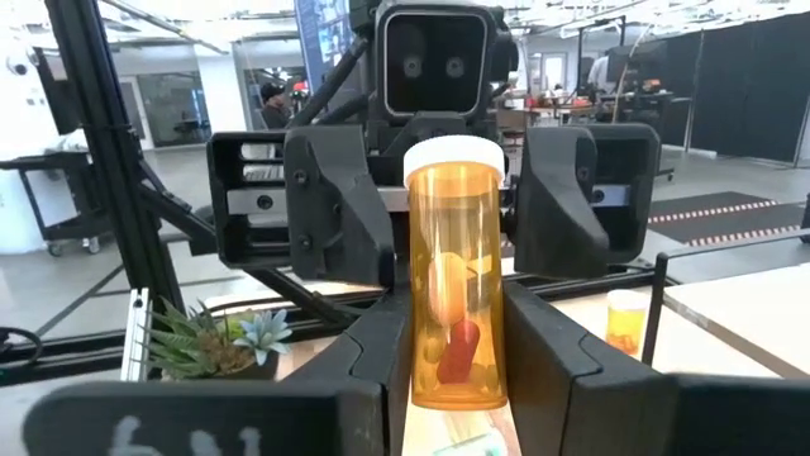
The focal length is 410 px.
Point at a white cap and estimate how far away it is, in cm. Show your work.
Pixel: (457, 147)
Edge pixels: (404, 162), (502, 156)
Apparent size = √((502 - 404)² + (162 - 156)²) = 98 px
Real size ≈ 2.5 cm
Depth = focal length · real size / apparent size = 410 · 2.5 / 98 = 10.5 cm
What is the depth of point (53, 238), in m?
3.337
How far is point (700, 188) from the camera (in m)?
3.820
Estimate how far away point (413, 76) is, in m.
0.180
